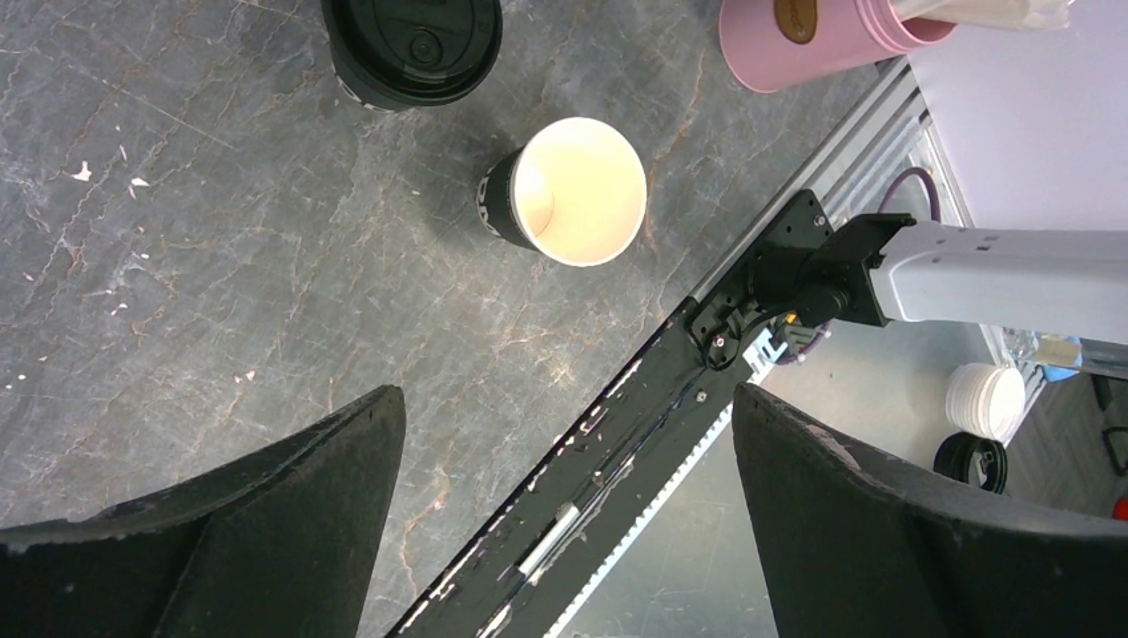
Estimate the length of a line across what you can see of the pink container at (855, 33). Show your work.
Physical span ≈ 16.2 cm
Opposite edges: (721, 46), (925, 46)
Apparent span = 925 - 721 = 204 px
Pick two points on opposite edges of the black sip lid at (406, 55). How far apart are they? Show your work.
Physical span ≈ 8.2 cm
Opposite edges: (333, 55), (496, 55)
Apparent span = 496 - 333 = 163 px
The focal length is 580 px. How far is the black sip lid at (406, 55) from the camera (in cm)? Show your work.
Depth = focal length * physical span / apparent span = 580 * 8.2 / 163 = 29.2 cm
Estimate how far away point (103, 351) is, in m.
0.333
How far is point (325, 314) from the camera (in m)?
0.387
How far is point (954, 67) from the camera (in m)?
0.604
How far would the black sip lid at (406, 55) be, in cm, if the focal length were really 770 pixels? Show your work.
Depth = focal length * physical span / apparent span = 770 * 8.2 / 163 = 38.7 cm
